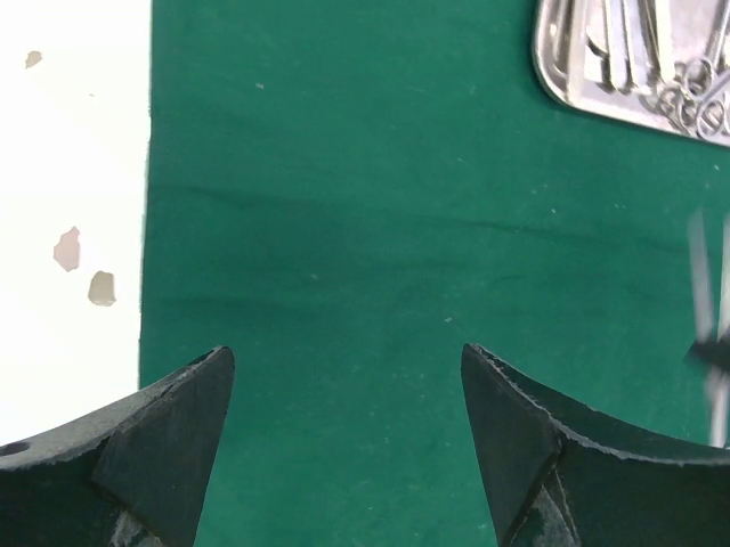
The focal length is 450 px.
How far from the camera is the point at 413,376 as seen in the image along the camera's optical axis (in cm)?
26.4

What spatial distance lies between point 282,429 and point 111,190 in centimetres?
14.7

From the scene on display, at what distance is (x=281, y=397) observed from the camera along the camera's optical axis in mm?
239

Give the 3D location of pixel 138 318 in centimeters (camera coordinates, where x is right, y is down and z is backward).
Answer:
(-11.1, 2.0, -21.1)

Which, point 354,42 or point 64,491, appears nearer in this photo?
point 64,491

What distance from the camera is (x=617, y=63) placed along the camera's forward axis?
27.2 cm

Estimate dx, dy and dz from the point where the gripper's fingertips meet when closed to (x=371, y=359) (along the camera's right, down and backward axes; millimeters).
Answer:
(8, 22, -105)

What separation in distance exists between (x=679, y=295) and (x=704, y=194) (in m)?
0.076

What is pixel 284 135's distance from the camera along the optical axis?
0.216 meters

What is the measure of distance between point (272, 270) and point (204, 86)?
0.091 m

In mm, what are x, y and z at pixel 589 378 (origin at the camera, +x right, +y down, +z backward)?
(154, 72, -313)

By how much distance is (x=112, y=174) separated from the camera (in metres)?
0.196

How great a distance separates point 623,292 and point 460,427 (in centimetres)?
14.9

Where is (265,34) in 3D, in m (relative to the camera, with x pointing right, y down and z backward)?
(-0.050, -0.113, -0.205)

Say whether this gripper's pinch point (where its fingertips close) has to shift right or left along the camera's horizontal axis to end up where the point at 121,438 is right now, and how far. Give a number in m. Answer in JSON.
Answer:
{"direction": "left", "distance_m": 0.037}

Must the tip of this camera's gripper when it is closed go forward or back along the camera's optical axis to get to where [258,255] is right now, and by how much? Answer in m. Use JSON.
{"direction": "forward", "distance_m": 0.074}

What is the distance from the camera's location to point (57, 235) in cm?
19.3

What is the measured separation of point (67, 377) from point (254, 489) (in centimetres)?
11.1

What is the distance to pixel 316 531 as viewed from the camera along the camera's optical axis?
0.262 meters

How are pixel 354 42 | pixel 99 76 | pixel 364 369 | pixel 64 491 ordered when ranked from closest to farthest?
pixel 64 491
pixel 99 76
pixel 354 42
pixel 364 369

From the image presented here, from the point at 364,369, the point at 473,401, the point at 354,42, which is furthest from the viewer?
the point at 364,369

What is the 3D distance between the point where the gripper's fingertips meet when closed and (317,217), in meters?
0.099

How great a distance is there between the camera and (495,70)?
0.247 metres

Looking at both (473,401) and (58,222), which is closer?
(473,401)

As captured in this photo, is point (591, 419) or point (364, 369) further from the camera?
point (364, 369)

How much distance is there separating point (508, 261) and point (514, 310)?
3.3 centimetres

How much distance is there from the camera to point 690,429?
1.191 ft
